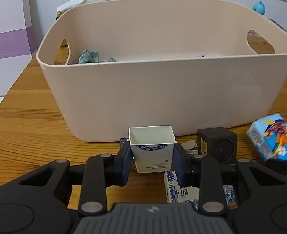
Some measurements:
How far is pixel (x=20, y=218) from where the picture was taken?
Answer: 52 millimeters
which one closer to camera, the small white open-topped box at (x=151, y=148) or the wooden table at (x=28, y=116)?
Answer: The small white open-topped box
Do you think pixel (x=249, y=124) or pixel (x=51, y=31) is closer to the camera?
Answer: Pixel (x=51, y=31)
